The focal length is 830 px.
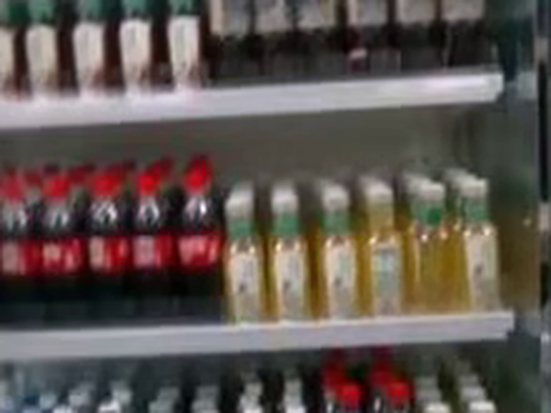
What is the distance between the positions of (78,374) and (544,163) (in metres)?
0.883

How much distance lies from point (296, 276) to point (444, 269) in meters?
0.230

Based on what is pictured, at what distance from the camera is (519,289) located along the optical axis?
1.242 meters

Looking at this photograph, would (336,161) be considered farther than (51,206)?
Yes

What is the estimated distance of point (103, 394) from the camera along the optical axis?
1401 millimetres

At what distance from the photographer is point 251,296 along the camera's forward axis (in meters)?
1.273

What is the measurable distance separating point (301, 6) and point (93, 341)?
1.964 ft

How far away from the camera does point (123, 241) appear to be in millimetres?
1268

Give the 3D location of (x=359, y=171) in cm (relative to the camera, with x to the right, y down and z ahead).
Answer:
(15.5, -6.4, 156.2)

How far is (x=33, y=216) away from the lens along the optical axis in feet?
4.168

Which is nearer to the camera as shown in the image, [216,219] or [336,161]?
[216,219]

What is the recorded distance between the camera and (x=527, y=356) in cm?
122.4

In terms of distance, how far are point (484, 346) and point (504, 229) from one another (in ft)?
0.828

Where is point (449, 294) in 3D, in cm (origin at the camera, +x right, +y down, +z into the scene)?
(26.8, 13.6, 128.9)

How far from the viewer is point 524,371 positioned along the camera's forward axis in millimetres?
1238

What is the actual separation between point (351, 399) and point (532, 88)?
1.750 ft

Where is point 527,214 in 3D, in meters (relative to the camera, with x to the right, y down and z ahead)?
(0.361, 0.012, 1.204)

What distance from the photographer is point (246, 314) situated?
1275 millimetres

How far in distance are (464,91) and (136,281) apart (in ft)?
1.893

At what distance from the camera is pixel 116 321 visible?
49.96 inches
